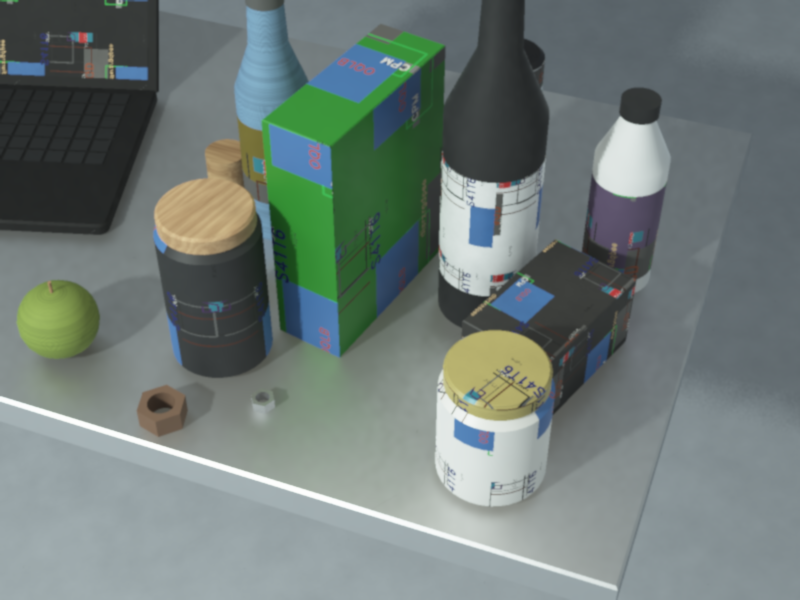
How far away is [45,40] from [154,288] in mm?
336

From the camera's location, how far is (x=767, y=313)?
202.8cm

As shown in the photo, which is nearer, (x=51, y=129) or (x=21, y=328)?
(x=21, y=328)

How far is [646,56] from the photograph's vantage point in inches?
101.42

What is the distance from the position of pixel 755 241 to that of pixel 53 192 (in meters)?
1.379

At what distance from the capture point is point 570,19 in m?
2.680

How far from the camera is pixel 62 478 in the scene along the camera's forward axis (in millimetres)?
1783

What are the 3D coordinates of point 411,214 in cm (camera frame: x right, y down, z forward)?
(0.9, -6.7, 100.2)

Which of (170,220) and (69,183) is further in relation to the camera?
(69,183)

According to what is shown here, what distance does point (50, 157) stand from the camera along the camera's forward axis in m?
1.155

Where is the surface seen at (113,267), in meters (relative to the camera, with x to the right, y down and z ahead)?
(-0.240, -0.027, 1.065)

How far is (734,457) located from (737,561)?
180 mm

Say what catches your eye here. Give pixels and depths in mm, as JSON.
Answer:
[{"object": "box", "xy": [355, 185], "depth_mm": 901}]

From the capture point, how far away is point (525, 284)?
3.120ft

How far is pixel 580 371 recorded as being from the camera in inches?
37.36

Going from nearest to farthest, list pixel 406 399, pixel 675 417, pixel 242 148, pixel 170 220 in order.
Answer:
1. pixel 170 220
2. pixel 406 399
3. pixel 242 148
4. pixel 675 417

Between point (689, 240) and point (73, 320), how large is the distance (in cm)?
51.6

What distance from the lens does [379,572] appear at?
1.669 metres
